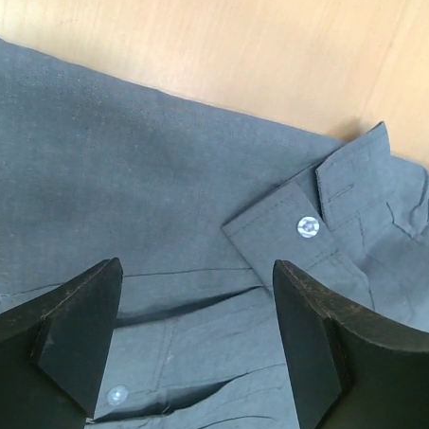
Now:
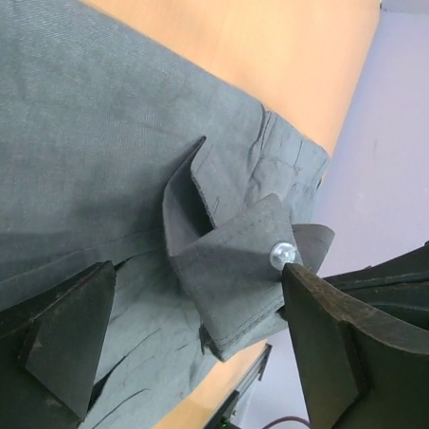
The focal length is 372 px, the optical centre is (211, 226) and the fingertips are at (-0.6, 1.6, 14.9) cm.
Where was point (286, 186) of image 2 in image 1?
out of view
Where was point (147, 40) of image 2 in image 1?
[266, 124]
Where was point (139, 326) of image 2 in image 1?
[264, 351]
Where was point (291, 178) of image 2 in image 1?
out of view
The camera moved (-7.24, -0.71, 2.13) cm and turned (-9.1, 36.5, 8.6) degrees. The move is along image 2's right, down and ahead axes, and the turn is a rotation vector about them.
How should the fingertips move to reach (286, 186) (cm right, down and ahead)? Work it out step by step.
In image 1: out of view, so can't triangulate
Depth by eye ≈ 37.1 cm
Right of the camera = (x - centre x) × depth / focal length = (286 - 211) × 37.1 / 372 = 7.5 cm
Down from the camera = (y - centre y) × depth / focal length = (186 - 226) × 37.1 / 372 = -4.0 cm
Offset = (right, down, depth) - fingertips = (7.5, -4.0, 37.1) - (-0.6, 1.6, 14.9) = (8.1, -5.6, 22.2) cm
Would the fingertips close on that exact spot? no
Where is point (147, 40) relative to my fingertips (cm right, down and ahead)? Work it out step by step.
In image 1: (266, 124)
Lens distortion: small
Corrected for the turn = (266, 124) rotated by (9.1, -36.5, -8.6) degrees = (-18, 47)
Shift in x = -18 - 147 = -165 px
Pixels from centre = -18 - 211 = -229 px
Depth = (focal length × move right - pixels from centre × move ahead) / shift = (372 × (-7.24) - (-229) × 2.13) / (-165) = (-2693.28 - (-487.77)) / (-165) = -2205.51 / (-165) = 13.4 cm
Right of the camera = (x - centre x) × depth / focal length = (147 - 211) × 13.4 / 372 = -2.3 cm
Down from the camera = (y - centre y) × depth / focal length = (40 - 226) × 13.4 / 372 = -6.7 cm
Offset = (right, down, depth) - fingertips = (-2.3, -6.7, 13.4) - (-0.6, 1.6, 14.9) = (-1.7, -8.3, -1.5) cm
Would the fingertips close on that exact spot? no
